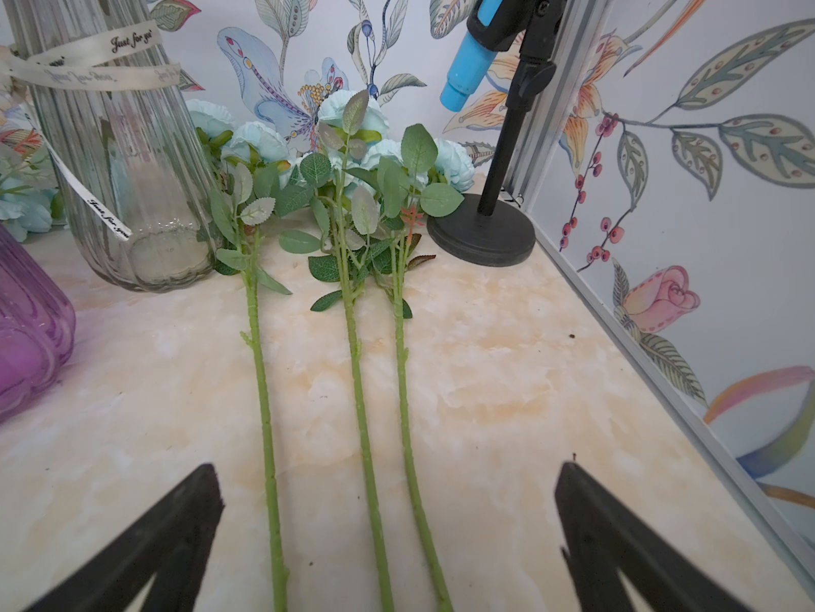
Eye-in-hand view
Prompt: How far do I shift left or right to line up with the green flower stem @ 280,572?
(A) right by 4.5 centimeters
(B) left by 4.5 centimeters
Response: (B) left by 4.5 centimeters

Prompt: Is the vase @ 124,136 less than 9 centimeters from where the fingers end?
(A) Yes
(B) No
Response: (B) No

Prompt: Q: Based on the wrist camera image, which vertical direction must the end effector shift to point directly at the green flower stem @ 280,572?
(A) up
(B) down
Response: (B) down

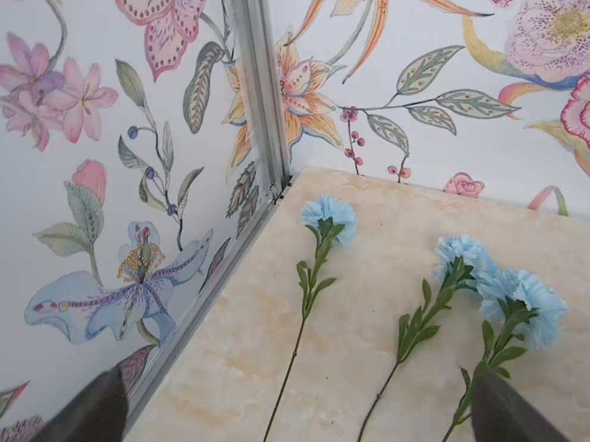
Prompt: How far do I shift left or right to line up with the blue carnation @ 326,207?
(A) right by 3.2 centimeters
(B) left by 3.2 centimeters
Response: (A) right by 3.2 centimeters

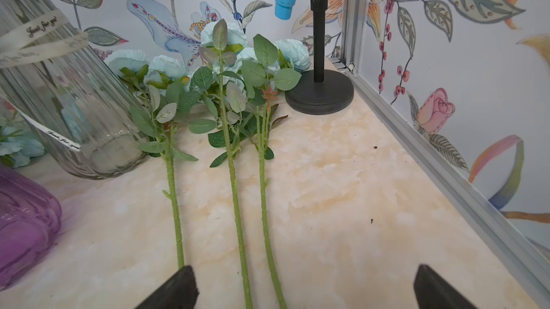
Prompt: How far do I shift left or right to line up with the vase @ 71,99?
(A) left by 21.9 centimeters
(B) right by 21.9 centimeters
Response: (A) left by 21.9 centimeters

